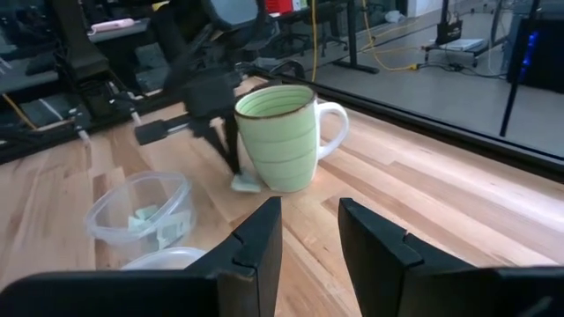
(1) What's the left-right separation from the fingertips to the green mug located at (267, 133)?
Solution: left: 3.1 cm
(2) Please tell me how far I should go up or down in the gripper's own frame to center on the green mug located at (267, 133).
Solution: down: 2.1 cm
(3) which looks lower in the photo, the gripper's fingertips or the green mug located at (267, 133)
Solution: the gripper's fingertips
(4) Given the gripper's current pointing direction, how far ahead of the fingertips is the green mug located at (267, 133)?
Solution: 18.3 cm
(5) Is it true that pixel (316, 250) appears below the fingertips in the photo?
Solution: yes
